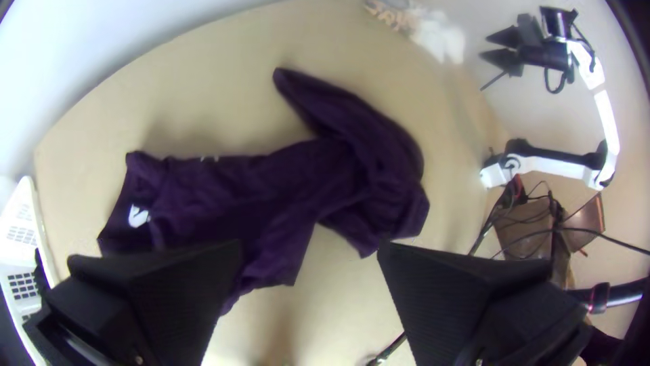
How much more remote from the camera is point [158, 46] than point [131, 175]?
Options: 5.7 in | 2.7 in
2.7 in
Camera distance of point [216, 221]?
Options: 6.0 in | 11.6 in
11.6 in
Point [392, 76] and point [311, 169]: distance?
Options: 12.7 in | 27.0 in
12.7 in
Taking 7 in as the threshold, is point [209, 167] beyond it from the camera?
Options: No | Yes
Yes
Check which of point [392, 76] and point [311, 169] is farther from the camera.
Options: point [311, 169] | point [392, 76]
point [392, 76]
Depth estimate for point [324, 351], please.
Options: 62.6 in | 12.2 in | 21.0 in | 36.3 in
12.2 in
